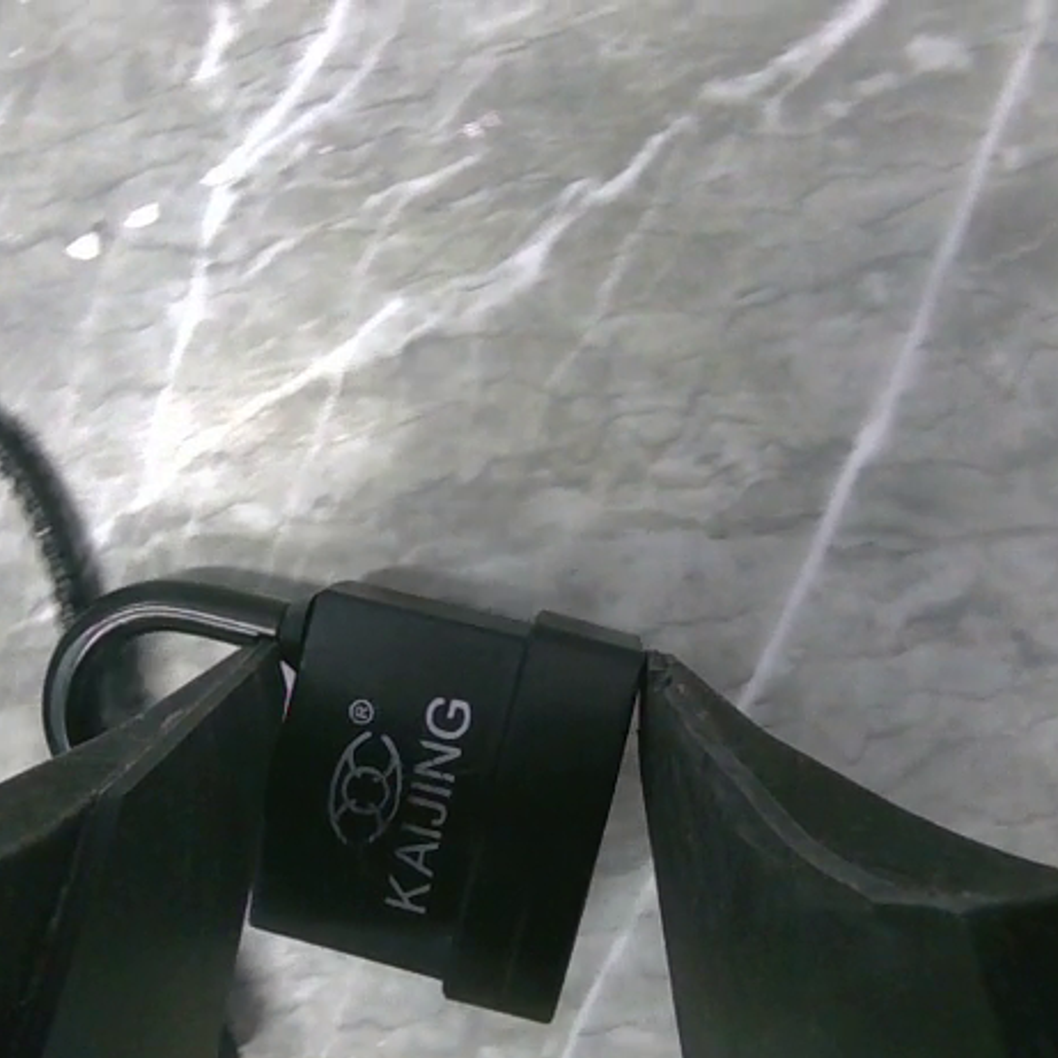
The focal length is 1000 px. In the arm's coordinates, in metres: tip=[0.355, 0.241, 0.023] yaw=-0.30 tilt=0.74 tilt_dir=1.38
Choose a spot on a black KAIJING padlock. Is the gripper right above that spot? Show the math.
Black KAIJING padlock: pixel (457, 717)
Going straight down, the gripper lands at: (454, 671)
Gap right in the picture: about 0.002 m
Gap up in the picture: about -0.004 m
Picture right, in the arm's axes = (cos(yaw), sin(yaw)) = (cos(-0.30), sin(-0.30)) = (0.955, -0.296)
Picture up, in the arm's axes = (-sin(yaw), cos(yaw)) = (0.296, 0.955)
Move = gap right * picture right + gap up * picture up = 0.002 * (0.955, -0.296) + (-0.004) * (0.296, 0.955) = (0.001, -0.004) m
Target = tip + move = (0.355, 0.241) + (0.001, -0.004) = (0.356, 0.237) m
Distance to move = sqrt(0.001^2 + (-0.004)^2) = 0.004 m
Lined up (within 0.02 m)? 0.004 < 0.02, so yes
